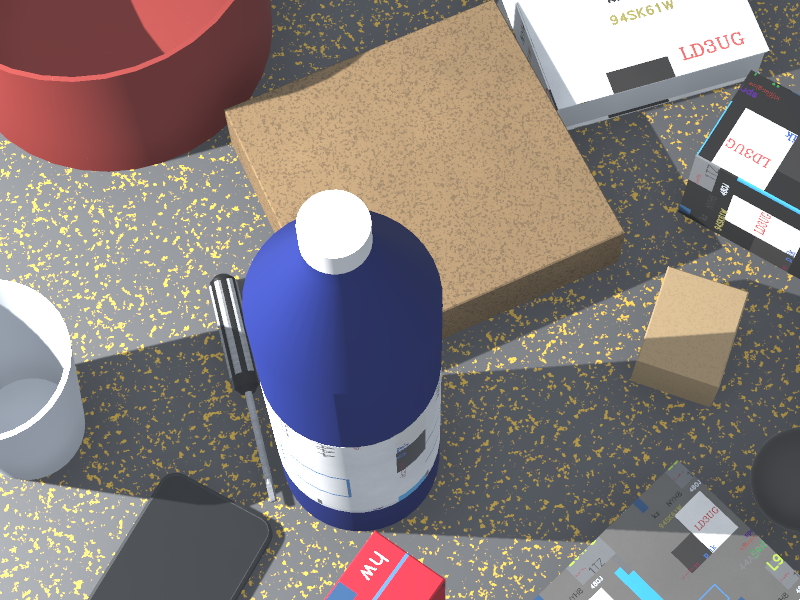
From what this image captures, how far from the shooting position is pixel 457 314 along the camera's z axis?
38.43 inches

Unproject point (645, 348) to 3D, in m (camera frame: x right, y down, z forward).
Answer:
(0.135, 0.027, 0.961)

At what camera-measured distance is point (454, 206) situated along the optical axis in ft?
3.234

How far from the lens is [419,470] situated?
2.963 feet

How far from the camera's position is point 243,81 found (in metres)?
1.037

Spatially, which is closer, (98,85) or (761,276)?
(98,85)

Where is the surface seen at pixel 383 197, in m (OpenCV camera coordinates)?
(-0.009, -0.058, 0.989)

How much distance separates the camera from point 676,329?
965 mm

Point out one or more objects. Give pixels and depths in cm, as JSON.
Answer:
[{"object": "screwdriver", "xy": [239, 356], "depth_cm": 98.3}]

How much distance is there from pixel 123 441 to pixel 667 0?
1.363ft

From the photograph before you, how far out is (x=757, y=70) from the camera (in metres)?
1.059

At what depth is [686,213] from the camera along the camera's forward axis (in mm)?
1025

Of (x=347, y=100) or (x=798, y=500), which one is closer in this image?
(x=798, y=500)

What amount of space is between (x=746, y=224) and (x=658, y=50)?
0.122m

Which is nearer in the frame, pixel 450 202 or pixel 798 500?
pixel 798 500

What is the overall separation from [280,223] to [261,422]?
0.371ft

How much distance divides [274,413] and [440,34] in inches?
11.95

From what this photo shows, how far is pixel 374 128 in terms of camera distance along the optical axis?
1.005m
